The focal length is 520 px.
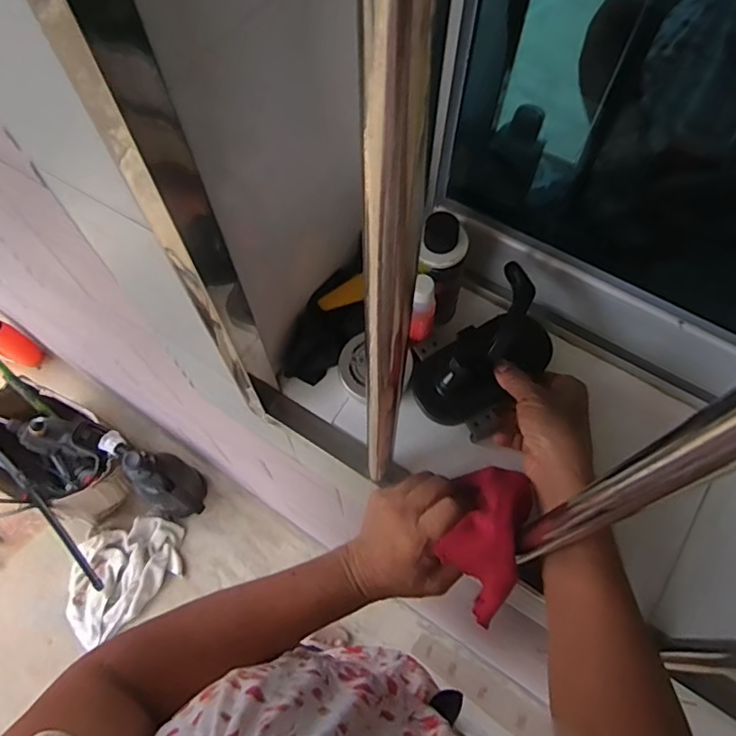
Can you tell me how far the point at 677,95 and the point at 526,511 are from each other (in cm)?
57.8

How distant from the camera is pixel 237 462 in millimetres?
1158

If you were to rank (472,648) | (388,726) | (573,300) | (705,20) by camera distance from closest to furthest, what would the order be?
(388,726) → (573,300) → (705,20) → (472,648)

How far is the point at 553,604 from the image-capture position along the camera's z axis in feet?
1.16

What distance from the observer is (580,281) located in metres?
0.45

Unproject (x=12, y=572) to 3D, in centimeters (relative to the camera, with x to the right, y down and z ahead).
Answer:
(-85.0, 48.8, 124.2)

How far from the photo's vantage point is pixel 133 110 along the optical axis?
209 mm

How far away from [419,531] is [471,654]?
939 millimetres

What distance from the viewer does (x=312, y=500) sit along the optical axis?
1.14 meters

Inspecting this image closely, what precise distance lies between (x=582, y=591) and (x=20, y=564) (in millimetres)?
1382

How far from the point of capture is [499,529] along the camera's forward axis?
14.20 inches

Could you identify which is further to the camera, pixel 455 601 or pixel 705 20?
pixel 455 601

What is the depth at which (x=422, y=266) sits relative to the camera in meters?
0.41

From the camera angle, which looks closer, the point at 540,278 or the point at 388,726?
the point at 388,726

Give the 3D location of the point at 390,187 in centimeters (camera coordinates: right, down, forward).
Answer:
(0.7, -5.5, 15.8)

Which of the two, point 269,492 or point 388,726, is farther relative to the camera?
point 269,492

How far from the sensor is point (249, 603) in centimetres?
40.0

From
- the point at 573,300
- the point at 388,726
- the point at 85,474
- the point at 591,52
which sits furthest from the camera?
the point at 85,474

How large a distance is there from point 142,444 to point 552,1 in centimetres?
204.1

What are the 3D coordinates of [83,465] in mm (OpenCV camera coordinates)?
(-713, 245, 1303)

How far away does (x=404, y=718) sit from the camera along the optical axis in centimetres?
37.5

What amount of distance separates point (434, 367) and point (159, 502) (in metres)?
1.10
